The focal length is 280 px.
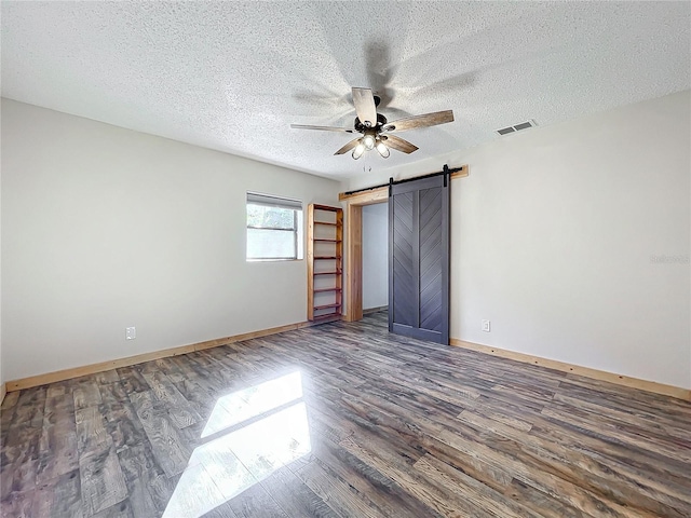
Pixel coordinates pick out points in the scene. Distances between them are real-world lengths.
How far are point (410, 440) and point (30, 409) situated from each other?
9.66 feet

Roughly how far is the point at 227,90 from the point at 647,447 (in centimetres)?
395

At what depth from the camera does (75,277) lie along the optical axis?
286cm

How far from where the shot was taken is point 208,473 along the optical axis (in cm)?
158

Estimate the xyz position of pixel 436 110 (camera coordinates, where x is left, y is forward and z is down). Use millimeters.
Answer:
(-874, 2717, -1422)

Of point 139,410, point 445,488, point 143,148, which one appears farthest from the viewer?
point 143,148

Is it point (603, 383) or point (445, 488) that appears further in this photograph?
point (603, 383)

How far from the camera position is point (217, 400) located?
2.38 metres

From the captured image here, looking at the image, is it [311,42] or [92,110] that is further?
[92,110]

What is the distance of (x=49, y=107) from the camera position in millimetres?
2705

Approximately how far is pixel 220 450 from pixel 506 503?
5.27ft

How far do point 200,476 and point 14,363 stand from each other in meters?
2.44

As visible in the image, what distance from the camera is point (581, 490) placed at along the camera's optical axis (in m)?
1.45

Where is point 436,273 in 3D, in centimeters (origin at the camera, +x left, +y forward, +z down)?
(-128, 399, 20)

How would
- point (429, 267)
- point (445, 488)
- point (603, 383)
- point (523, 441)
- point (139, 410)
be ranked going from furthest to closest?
point (429, 267) → point (603, 383) → point (139, 410) → point (523, 441) → point (445, 488)

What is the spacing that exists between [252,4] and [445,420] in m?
2.94

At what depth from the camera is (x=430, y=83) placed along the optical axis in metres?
2.30

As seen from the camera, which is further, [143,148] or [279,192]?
[279,192]

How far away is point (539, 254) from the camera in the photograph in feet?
10.4

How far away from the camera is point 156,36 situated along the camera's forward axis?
71.2 inches

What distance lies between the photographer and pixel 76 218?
2.87 m

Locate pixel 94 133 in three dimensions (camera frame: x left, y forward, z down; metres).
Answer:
(2.62, 2.96, -1.31)

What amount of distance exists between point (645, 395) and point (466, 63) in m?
3.15
